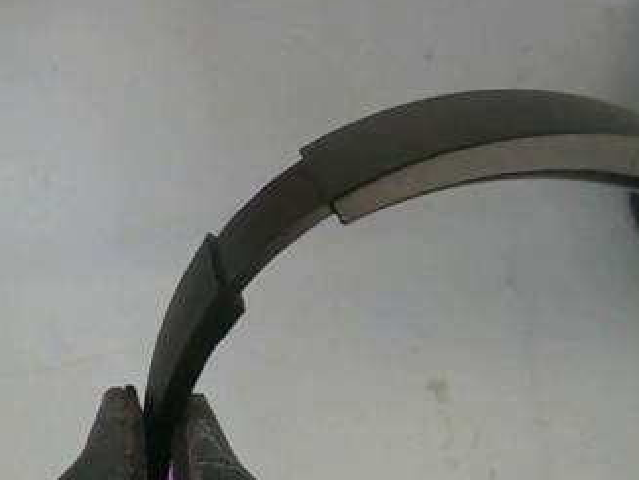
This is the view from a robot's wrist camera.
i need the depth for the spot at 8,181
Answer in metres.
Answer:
0.473
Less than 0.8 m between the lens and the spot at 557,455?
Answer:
yes
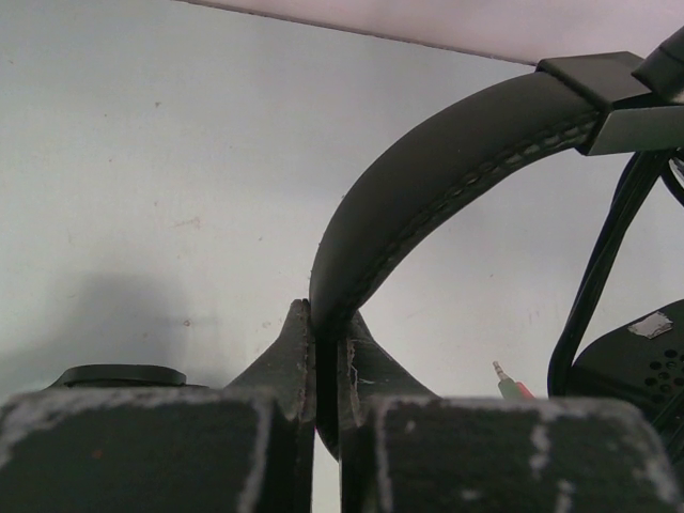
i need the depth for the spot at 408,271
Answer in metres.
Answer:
0.379
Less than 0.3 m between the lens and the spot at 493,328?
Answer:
no
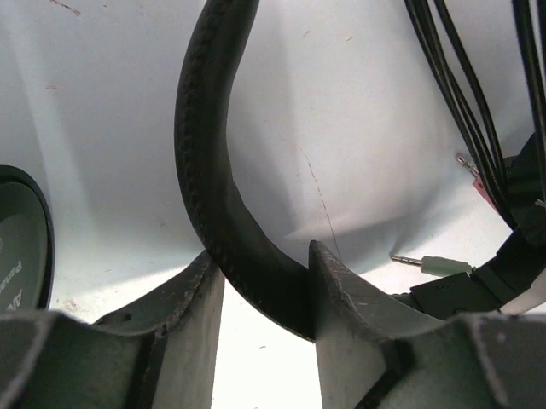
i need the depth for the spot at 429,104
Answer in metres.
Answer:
0.167
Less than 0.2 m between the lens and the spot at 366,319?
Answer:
yes
